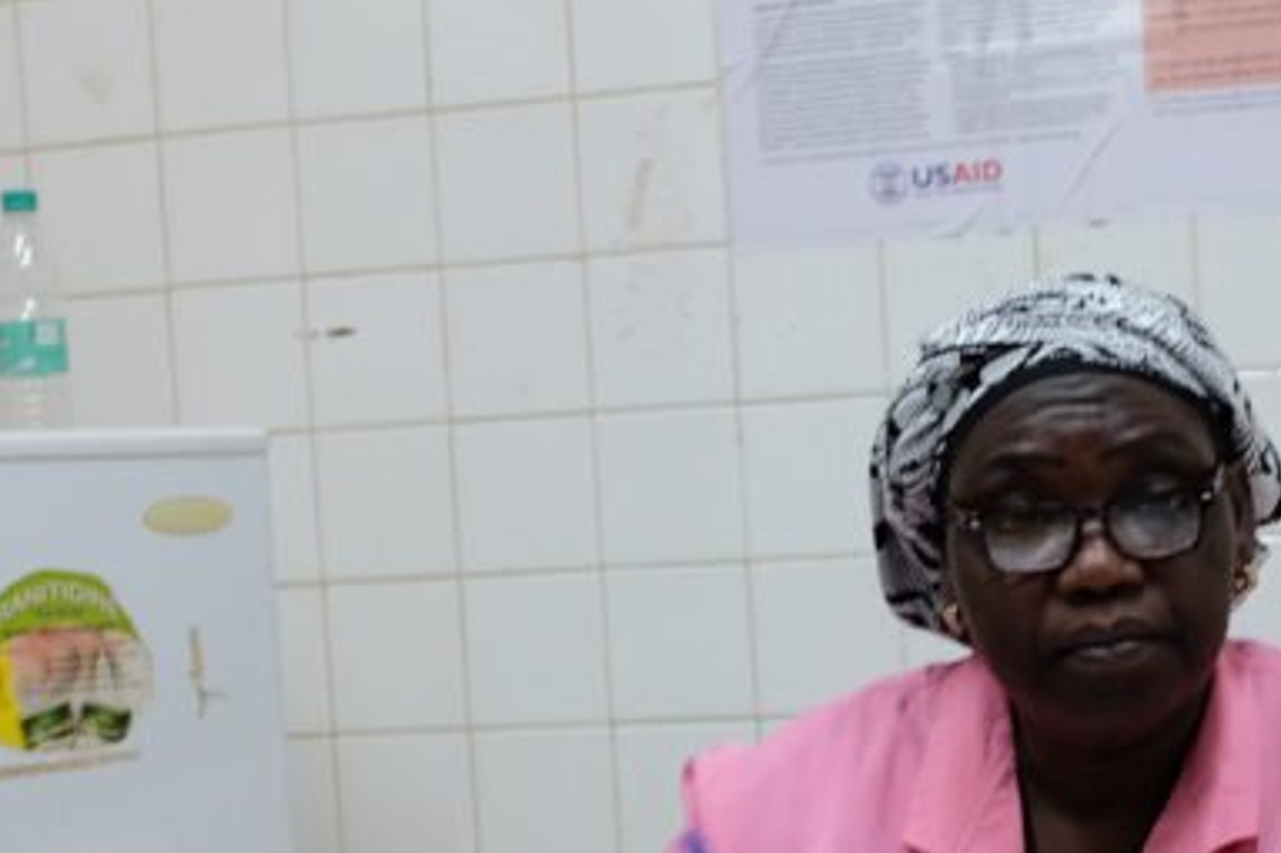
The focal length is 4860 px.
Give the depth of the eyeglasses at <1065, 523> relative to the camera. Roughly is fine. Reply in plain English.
The eyeglasses at <1065, 523> appears at a camera distance of 8 ft.
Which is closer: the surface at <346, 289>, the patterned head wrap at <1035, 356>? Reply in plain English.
Between the surface at <346, 289> and the patterned head wrap at <1035, 356>, the one more in the foreground is the patterned head wrap at <1035, 356>.
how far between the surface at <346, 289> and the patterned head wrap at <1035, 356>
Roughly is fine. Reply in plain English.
A straight line from the surface at <346, 289> to the patterned head wrap at <1035, 356> would be 3 ft long.
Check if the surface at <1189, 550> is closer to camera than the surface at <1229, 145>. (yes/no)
Yes.
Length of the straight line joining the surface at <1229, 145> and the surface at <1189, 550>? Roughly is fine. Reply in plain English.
The distance from the surface at <1229, 145> to the surface at <1189, 550> is 2 ft.
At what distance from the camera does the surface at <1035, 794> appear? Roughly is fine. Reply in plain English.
Seen from the camera, the surface at <1035, 794> lies at a depth of 9 ft.
